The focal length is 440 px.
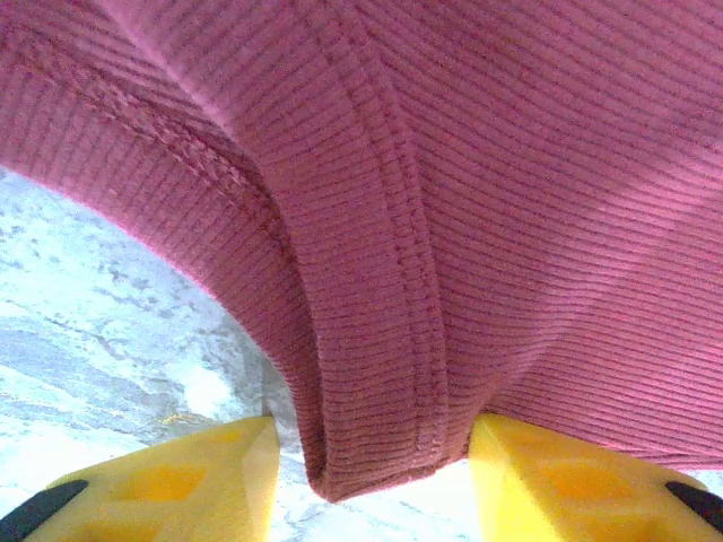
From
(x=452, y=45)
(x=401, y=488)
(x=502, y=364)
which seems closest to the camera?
(x=452, y=45)

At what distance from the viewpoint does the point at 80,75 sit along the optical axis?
54 millimetres

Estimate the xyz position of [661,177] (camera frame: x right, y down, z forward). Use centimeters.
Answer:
(4.5, -1.4, 6.7)

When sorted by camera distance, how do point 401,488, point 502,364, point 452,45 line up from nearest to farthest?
1. point 452,45
2. point 502,364
3. point 401,488

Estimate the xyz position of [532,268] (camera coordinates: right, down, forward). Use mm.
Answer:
(27, -1, 72)

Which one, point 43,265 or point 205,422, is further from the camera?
point 205,422

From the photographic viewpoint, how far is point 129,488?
0.06 meters

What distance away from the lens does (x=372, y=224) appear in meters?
0.06

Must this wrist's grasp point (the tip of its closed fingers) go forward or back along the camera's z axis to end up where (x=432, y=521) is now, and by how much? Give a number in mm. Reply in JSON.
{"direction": "forward", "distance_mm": 20}

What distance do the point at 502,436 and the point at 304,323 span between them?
4.0cm

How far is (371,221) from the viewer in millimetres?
62

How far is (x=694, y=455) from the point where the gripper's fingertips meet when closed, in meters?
0.07

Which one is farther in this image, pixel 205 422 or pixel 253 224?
pixel 205 422

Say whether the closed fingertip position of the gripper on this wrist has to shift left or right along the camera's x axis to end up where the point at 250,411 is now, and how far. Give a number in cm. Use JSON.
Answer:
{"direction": "left", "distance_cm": 2.5}

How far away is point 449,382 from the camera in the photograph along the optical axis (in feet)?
0.26

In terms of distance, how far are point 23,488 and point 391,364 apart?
0.293 feet

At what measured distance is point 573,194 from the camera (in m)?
0.07

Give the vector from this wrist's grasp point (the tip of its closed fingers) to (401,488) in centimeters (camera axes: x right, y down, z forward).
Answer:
(0.7, 1.7, 1.2)

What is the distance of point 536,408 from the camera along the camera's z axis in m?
0.09

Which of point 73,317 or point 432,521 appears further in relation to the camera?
point 432,521

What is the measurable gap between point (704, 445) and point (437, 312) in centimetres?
7.3

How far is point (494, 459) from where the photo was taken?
7.6 cm

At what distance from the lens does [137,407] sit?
8.6cm

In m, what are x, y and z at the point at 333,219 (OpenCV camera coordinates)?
(-0.005, -0.007, 0.061)

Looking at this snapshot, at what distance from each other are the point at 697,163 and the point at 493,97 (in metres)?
0.04

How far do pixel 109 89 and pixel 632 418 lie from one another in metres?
0.11

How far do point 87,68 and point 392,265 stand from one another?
1.85 inches
